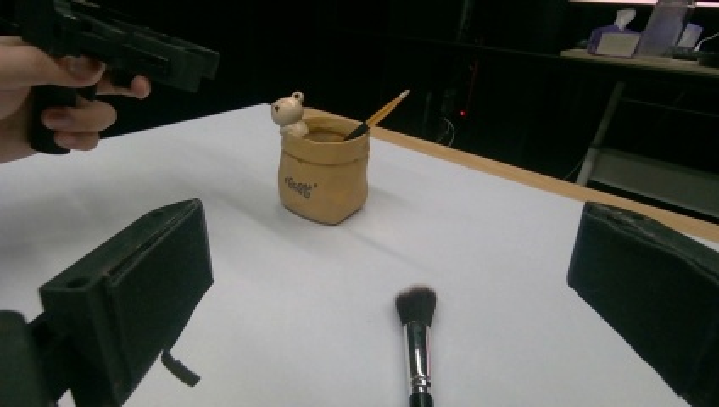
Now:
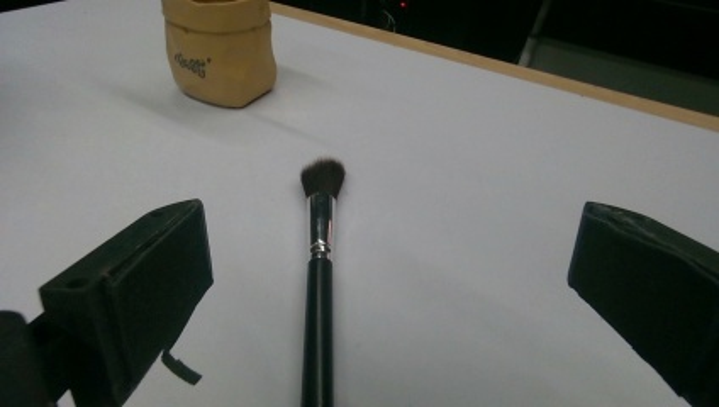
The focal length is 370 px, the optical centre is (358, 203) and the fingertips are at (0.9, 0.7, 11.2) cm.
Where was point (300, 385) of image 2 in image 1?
out of view
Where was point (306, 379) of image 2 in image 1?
out of view
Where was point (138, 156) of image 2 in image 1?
[247, 266]
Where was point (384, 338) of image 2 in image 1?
out of view
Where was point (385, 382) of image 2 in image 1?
out of view
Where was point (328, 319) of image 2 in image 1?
out of view
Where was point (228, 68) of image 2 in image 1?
[330, 192]
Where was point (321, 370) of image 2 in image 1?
out of view
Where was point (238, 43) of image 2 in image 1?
[342, 172]
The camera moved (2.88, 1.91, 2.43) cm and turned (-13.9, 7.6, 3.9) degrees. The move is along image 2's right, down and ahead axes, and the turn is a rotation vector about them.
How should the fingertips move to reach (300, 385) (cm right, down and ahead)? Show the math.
Match in image 1: out of view, so can't triangulate
Depth ≈ 14.1 cm
Right of the camera = (x - centre x) · depth / focal length = (300 - 358) · 14.1 / 370 = -2.2 cm
Down from the camera = (y - centre y) · depth / focal length = (385 - 203) · 14.1 / 370 = 6.9 cm
From the fingertips = (right, down, depth) - fingertips = (-2.2, 6.9, 14.1) - (0.9, 0.7, 11.2) = (-3.1, 6.2, 2.9) cm
Between the fingers? no
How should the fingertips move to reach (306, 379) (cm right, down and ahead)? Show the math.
Match in image 1: out of view, so can't triangulate
Depth ≈ 13.4 cm
Right of the camera = (x - centre x) · depth / focal length = (306 - 358) · 13.4 / 370 = -1.9 cm
Down from the camera = (y - centre y) · depth / focal length = (379 - 203) · 13.4 / 370 = 6.4 cm
From the fingertips = (right, down, depth) - fingertips = (-1.9, 6.4, 13.4) - (0.9, 0.7, 11.2) = (-2.8, 5.7, 2.2) cm
Between the fingers? no
